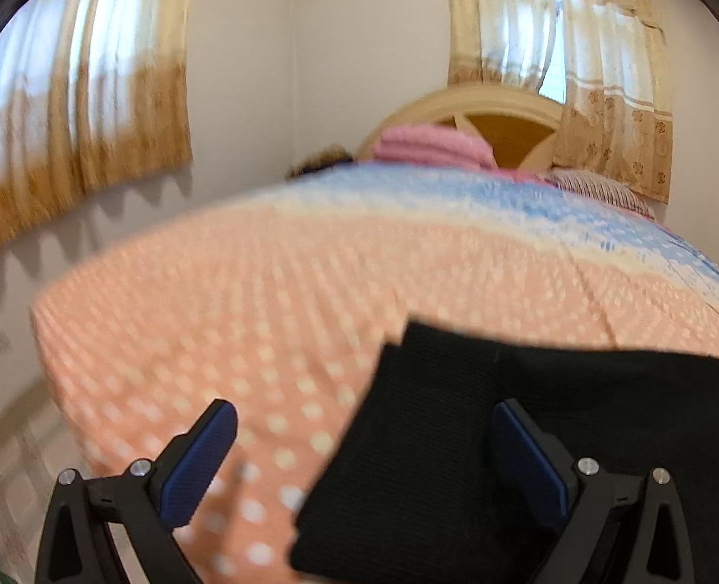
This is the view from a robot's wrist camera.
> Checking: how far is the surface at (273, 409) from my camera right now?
Roughly 14.6 cm.
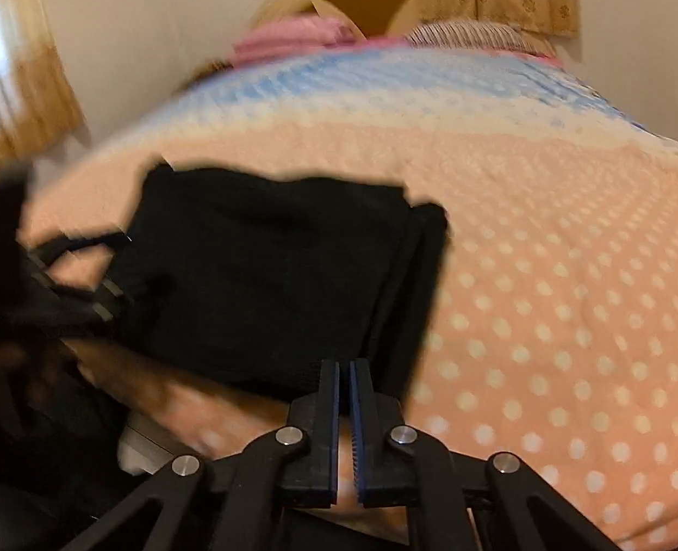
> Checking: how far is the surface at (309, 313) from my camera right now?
Roughly 16.9 cm.
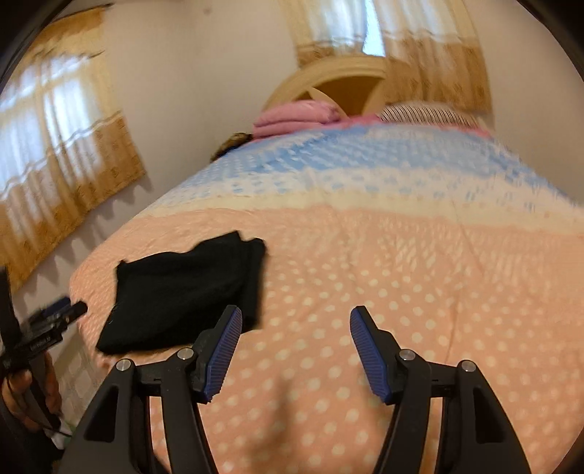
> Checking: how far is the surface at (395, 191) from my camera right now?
Roughly 38.4 cm.
